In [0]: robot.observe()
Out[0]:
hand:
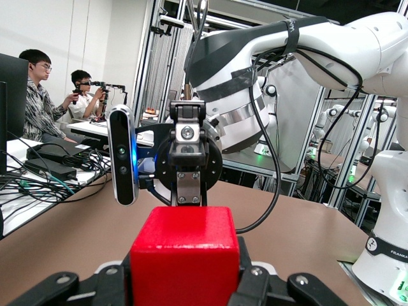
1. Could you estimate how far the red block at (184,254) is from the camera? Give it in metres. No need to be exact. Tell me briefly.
The depth of the red block at (184,254) is 0.11 m.
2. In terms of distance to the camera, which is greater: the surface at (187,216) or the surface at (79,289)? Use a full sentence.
Between the surface at (187,216) and the surface at (79,289), the more distant from the lens is the surface at (187,216).
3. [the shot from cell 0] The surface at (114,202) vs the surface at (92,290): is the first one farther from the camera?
yes
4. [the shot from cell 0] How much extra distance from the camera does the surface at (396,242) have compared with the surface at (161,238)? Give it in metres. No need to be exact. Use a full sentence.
Seen from the camera, the surface at (396,242) lies further off than the surface at (161,238) by about 0.56 m.
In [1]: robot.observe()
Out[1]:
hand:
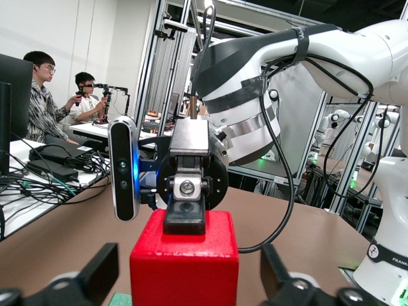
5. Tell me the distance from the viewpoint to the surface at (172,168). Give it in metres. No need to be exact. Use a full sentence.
In this image, the depth of the surface at (172,168) is roughly 0.24 m.
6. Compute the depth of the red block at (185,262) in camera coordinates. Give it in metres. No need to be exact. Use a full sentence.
The red block at (185,262) appears at a camera distance of 0.13 m.
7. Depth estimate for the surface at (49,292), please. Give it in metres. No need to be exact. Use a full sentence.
Relative to the camera, the surface at (49,292) sits at a depth of 0.10 m.
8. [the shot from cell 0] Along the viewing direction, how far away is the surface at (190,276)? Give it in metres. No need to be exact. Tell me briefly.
The camera depth at the surface at (190,276) is 0.12 m.
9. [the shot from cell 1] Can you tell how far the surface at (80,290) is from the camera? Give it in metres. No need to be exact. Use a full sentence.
The estimated depth of the surface at (80,290) from the camera is 0.10 m.
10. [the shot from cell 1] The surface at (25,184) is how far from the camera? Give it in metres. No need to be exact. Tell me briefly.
The depth of the surface at (25,184) is 0.78 m.
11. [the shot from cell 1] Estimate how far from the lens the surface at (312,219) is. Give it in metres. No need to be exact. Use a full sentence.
The surface at (312,219) has a depth from the camera of 1.22 m.
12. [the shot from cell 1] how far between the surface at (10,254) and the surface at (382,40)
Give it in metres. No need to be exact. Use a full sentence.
distance from the surface at (10,254) to the surface at (382,40) is roughly 0.83 m
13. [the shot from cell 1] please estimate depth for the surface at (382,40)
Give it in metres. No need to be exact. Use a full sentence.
The distance between the lens and the surface at (382,40) is 0.39 m.
